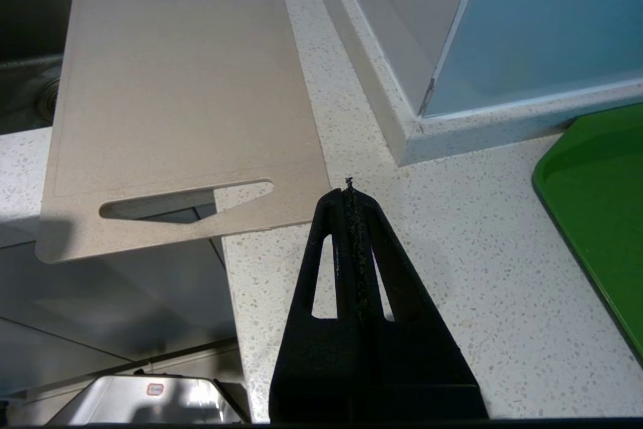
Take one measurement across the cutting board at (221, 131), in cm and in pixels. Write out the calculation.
Physical size ≈ 25.9 cm
Edges: (53, 131), (317, 131)
Size in the image = 317 - 53 = 264 px
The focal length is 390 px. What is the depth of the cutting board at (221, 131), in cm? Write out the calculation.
Depth = focal length × physical size / size in the image = 390 × 25.9 / 264 = 38.3 cm
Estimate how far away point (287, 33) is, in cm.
44.8
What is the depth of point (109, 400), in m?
0.825
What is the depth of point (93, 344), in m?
0.780
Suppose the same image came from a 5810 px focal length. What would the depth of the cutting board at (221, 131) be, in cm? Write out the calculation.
Depth = focal length × physical size / size in the image = 5810 × 25.9 / 264 = 570.0 cm
